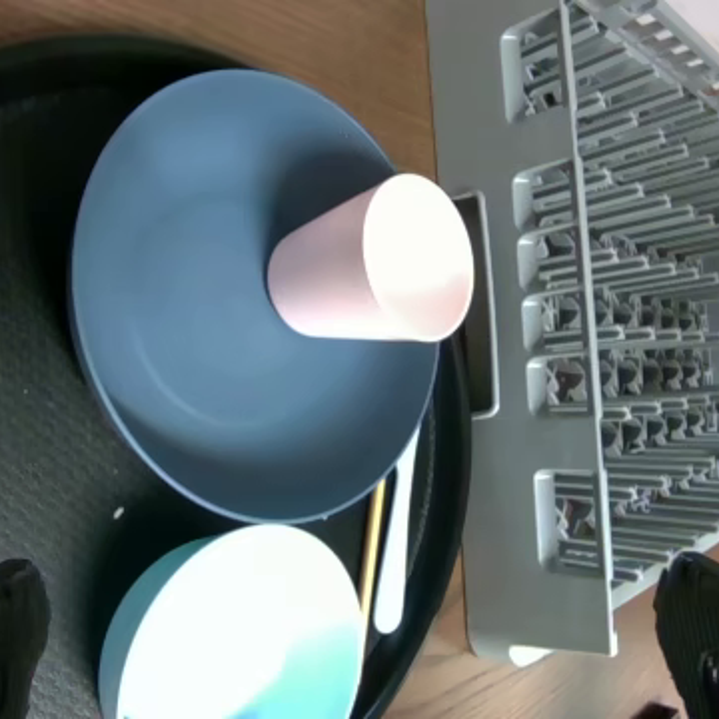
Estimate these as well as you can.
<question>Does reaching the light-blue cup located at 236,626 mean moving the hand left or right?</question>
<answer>Left</answer>
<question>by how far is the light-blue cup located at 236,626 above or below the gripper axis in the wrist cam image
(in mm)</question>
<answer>175 mm down</answer>
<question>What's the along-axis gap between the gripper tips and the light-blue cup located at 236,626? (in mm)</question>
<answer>148 mm</answer>
